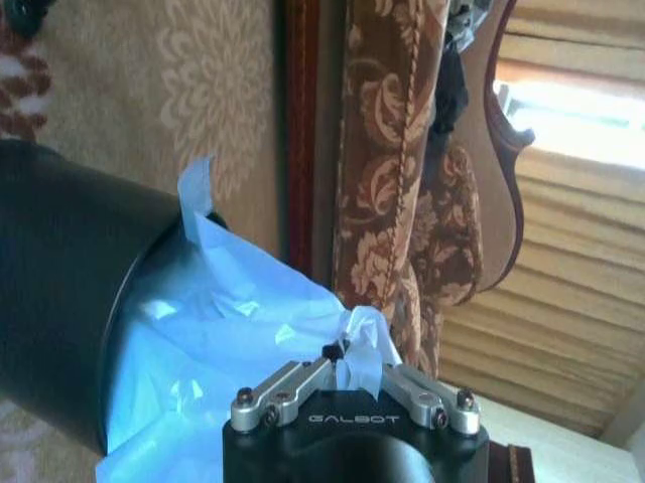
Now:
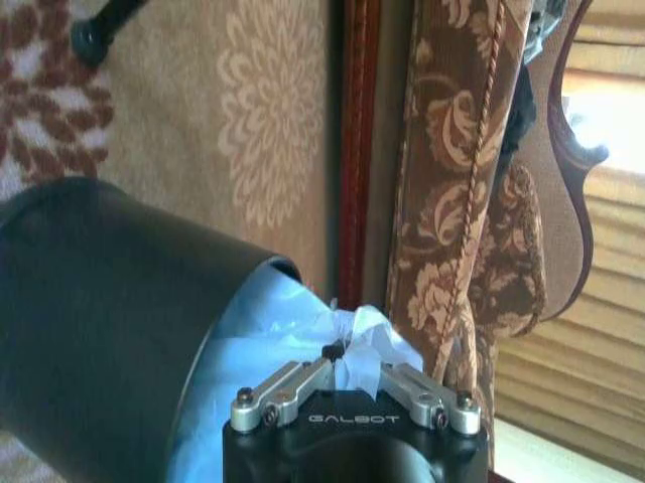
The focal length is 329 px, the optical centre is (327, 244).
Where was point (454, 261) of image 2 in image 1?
[389, 229]
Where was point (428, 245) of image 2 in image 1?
[366, 215]
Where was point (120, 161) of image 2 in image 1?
[60, 128]
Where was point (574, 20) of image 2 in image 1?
[504, 14]
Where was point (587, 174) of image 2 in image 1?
[517, 155]
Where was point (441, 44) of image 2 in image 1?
[370, 30]
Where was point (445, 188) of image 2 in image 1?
[379, 163]
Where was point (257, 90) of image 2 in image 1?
[200, 67]
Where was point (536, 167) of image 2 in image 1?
[474, 148]
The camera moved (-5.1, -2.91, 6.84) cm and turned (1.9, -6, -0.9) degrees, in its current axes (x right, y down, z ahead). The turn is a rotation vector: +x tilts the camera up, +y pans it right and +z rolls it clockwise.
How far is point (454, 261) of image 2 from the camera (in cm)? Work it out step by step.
In image 1: (389, 229)
Lens distortion: small
With the camera's turn undone = (389, 229) rotated by (-1.9, 6, 0.9) degrees = (426, 241)
Disparity in x = 426 - 454 = -28 px
Pixels from centre = 426 - 327 = 99 px
Depth = (focal length · move right - pixels from centre · move ahead) / disparity = (329 · (-5.1) - 99 · 6.84) / (-28) = (-1677.9 - 677.16) / (-28) = -2355.06 / (-28) = 84.1 cm
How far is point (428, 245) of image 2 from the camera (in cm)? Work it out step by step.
In image 1: (366, 215)
Lens distortion: small, but non-square pixels can throw off triangulation
Depth by eye ≈ 83.1 cm
